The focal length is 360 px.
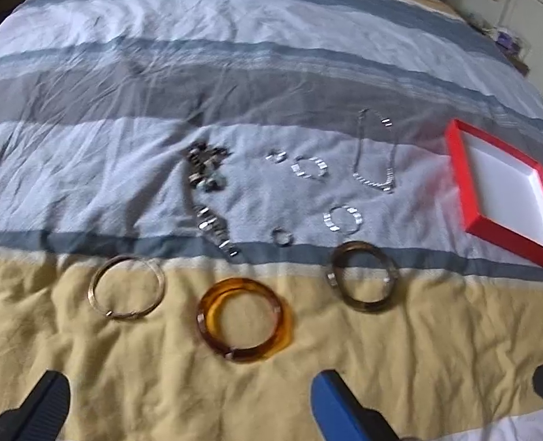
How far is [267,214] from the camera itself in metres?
0.369

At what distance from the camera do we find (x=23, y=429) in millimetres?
64

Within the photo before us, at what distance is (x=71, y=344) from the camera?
25.4 centimetres

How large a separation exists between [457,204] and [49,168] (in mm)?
526

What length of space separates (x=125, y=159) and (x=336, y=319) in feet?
0.930

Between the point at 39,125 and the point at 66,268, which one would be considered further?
the point at 39,125

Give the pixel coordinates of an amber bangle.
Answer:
(245,320)

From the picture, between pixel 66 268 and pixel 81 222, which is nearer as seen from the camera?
pixel 66 268

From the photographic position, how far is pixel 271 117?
468 millimetres

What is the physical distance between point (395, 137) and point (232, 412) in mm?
429

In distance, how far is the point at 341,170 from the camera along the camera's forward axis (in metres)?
0.428

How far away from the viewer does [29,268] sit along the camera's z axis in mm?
279

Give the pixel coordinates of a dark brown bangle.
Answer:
(362, 279)

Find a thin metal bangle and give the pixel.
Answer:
(128, 289)

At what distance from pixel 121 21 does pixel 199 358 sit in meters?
0.703

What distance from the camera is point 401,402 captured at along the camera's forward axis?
265 mm

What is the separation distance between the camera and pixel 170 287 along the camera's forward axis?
301mm

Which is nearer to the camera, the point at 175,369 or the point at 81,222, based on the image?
the point at 175,369

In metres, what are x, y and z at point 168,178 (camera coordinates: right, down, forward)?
(-0.109, -0.046, 0.368)

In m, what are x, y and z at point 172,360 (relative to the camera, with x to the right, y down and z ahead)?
(-0.078, 0.114, 0.264)
